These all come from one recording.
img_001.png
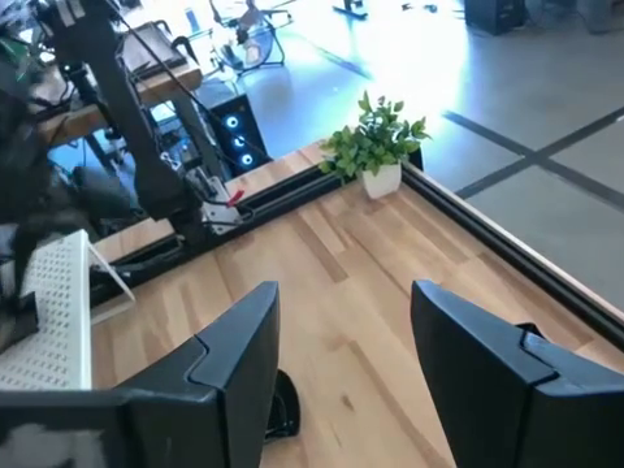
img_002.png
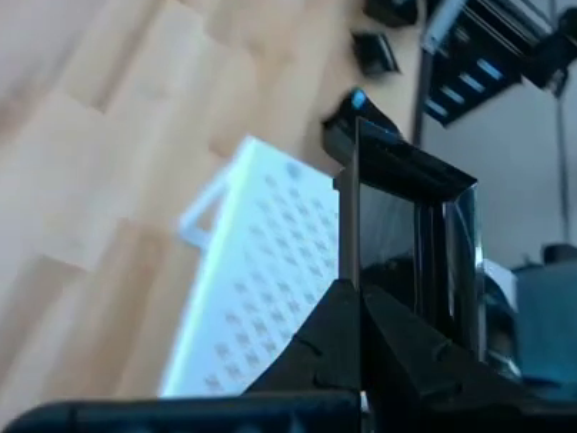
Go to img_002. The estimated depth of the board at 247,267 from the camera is 24.3 centimetres.
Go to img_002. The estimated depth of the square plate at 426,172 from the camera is 13.9 centimetres.
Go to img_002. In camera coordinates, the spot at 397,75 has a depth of 60.2 centimetres.
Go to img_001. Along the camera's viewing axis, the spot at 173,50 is 174.8 centimetres out.
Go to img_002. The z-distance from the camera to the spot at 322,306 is 9.0 centimetres.
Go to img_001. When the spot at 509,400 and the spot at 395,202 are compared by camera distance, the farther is the spot at 395,202.
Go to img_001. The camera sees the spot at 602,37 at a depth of 276.2 centimetres.
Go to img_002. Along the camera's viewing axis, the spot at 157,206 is 39.3 centimetres out.
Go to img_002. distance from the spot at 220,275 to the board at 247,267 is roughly 1.5 centimetres
